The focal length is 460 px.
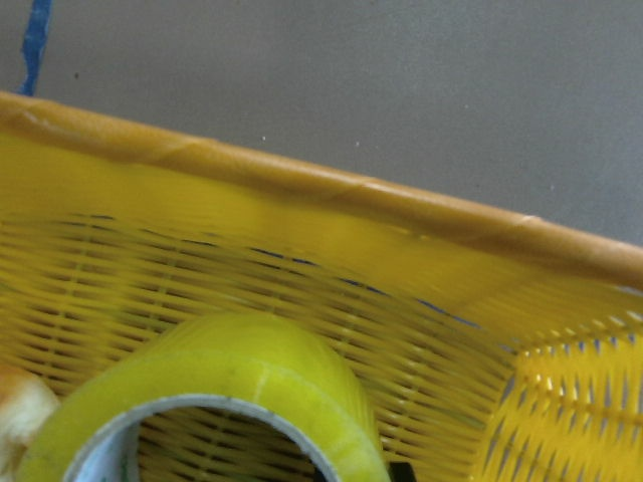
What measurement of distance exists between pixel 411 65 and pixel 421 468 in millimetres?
159

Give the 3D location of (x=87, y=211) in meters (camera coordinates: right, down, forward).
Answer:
(-0.089, -0.011, 0.176)

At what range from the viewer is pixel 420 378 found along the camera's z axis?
7.04 inches

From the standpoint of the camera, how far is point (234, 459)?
0.18 metres

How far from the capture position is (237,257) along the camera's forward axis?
18.0cm

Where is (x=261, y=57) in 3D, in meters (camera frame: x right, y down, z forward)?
(-0.025, -0.075, 0.191)

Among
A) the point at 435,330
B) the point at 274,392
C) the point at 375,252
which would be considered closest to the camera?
the point at 274,392

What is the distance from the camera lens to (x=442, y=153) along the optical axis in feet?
0.62

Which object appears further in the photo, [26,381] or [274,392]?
[26,381]

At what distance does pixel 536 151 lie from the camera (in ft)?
0.61

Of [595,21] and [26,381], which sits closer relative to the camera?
[26,381]

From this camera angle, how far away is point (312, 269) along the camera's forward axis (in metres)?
0.18

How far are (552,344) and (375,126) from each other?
105 mm

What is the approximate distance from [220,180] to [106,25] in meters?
0.12

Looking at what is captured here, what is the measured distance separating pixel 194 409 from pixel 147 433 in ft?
0.07

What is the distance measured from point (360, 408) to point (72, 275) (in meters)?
0.13

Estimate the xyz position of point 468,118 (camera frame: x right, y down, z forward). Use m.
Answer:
(0.059, -0.049, 0.187)

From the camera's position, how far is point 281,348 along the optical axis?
12.0 centimetres

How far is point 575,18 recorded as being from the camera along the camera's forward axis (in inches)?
7.31

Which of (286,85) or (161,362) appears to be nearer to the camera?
(161,362)

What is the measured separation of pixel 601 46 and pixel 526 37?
0.098 feet

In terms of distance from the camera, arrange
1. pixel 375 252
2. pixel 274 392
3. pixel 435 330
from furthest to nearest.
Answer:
pixel 435 330
pixel 375 252
pixel 274 392

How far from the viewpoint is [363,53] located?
0.620 ft
